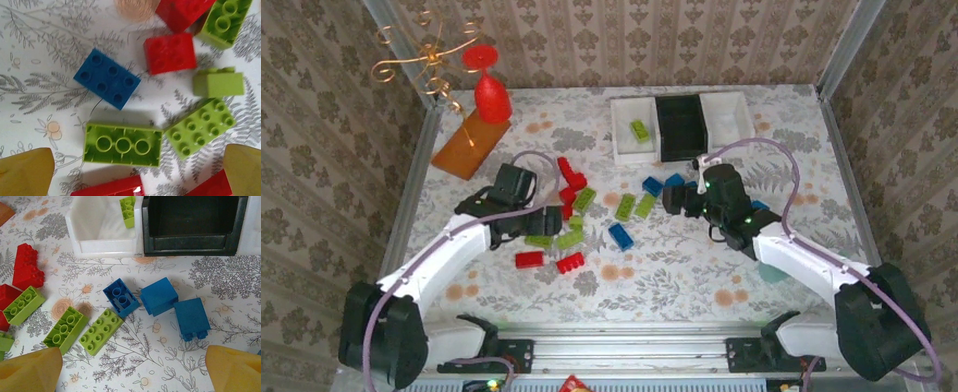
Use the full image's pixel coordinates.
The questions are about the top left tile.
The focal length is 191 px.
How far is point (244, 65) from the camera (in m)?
0.190
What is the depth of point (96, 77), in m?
0.156
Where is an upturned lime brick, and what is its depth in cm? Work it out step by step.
Pixel: (123, 143)
Edges: (121, 164), (124, 124)
Apparent size = sqrt((124 - 121)^2 + (164 - 124)^2) = 40 px
True size ≈ 3.2 cm
Distance from the camera = focal length * true size / apparent size = 191 * 3.2 / 40 = 15.3 cm
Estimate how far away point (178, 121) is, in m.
0.177
